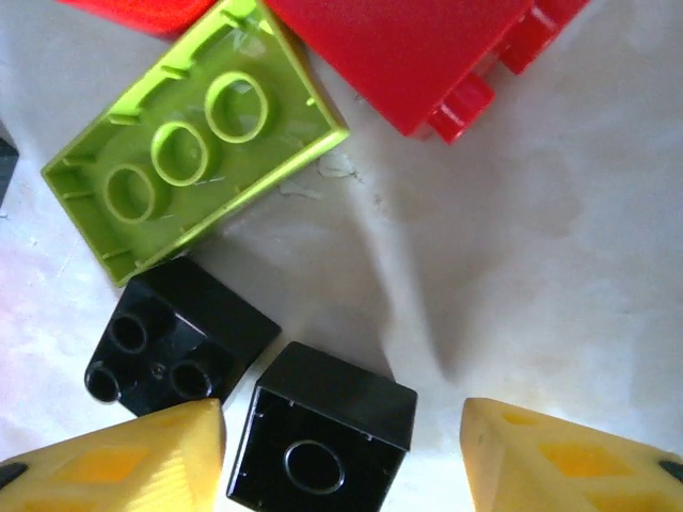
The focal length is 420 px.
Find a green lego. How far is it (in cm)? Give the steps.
Location: (228, 114)
Edge pixels: (145, 74), (236, 208)
Size in pixels = √((236 - 145)² + (208 - 74)²) = 162 px
Actual size ≈ 3.3 cm
Depth = focal length × actual size / size in pixels = 420 × 3.3 / 162 = 8.6 cm
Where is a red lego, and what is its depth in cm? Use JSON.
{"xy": [167, 18], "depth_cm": 7.7}
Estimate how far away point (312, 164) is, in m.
0.091
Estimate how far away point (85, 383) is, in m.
0.095
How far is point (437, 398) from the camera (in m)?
0.097
